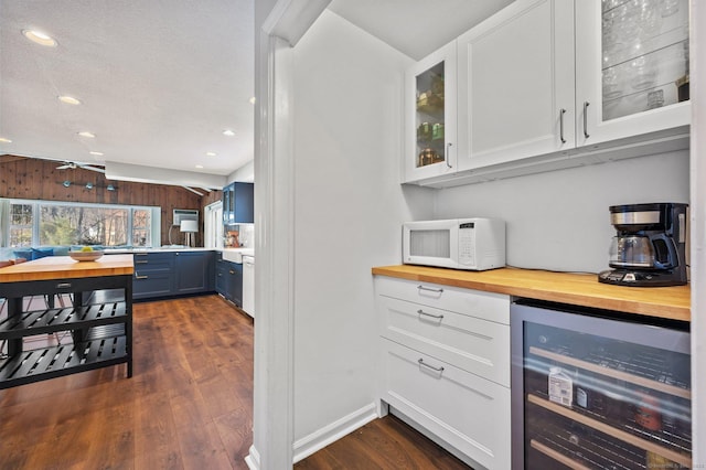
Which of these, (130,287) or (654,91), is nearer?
(654,91)

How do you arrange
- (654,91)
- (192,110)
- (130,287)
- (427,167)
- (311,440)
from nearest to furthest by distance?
(654,91)
(311,440)
(427,167)
(130,287)
(192,110)

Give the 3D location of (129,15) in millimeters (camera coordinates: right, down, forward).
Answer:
(-1297, -1271, 1724)

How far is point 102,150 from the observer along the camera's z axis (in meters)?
4.37

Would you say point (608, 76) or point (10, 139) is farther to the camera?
point (10, 139)

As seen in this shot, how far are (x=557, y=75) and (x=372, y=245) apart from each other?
1184 millimetres

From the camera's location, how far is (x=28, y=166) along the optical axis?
6000 millimetres

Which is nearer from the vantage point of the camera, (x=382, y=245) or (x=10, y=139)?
(x=382, y=245)

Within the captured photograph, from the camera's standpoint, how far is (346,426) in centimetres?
161

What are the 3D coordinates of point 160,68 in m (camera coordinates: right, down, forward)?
(-1.49, -1.28, 2.29)

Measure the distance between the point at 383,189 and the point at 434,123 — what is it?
20.3 inches

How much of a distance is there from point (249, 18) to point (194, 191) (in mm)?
6816

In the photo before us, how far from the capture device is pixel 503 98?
148cm

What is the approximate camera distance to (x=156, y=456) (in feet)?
4.70

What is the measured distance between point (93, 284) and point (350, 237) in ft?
6.29

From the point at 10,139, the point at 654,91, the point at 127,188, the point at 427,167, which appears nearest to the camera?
the point at 654,91

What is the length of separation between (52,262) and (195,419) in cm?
212

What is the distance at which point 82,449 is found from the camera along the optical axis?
4.85 ft

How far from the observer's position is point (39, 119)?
3219 mm

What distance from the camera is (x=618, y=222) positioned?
114 centimetres

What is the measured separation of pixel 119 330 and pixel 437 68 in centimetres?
340

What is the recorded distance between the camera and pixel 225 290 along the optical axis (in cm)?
475

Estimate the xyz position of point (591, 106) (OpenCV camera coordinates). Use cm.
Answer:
(97, -52, 120)
